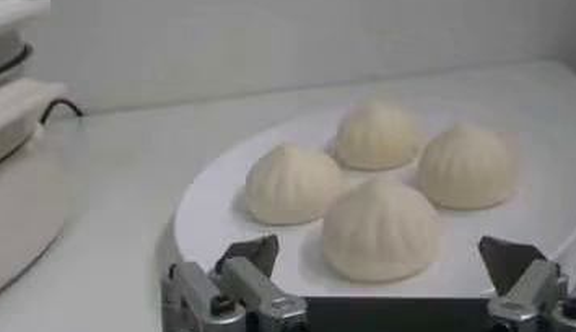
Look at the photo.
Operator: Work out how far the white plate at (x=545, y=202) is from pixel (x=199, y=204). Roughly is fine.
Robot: 26 cm.
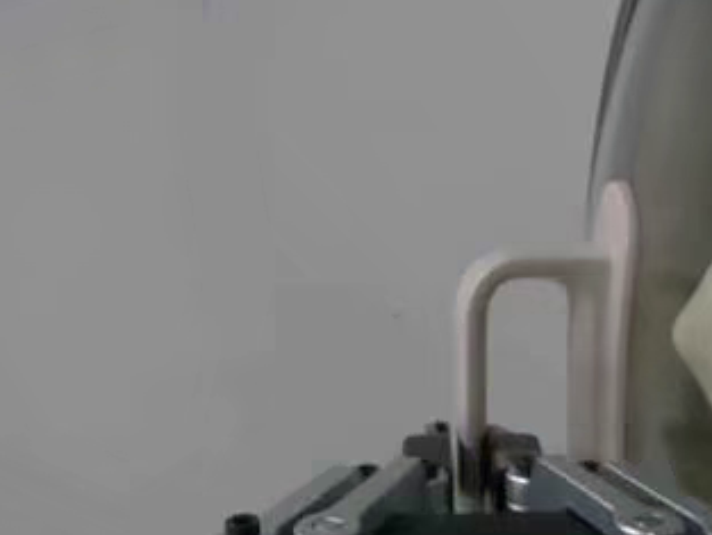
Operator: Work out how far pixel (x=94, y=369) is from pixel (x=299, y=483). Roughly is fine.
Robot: 18 cm.
